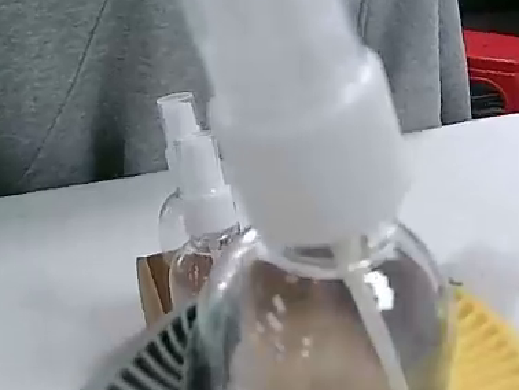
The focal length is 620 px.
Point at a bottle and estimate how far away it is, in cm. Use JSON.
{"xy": [208, 209], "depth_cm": 26.9}
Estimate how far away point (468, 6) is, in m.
2.149
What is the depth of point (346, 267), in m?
0.092
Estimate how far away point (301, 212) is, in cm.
8.8
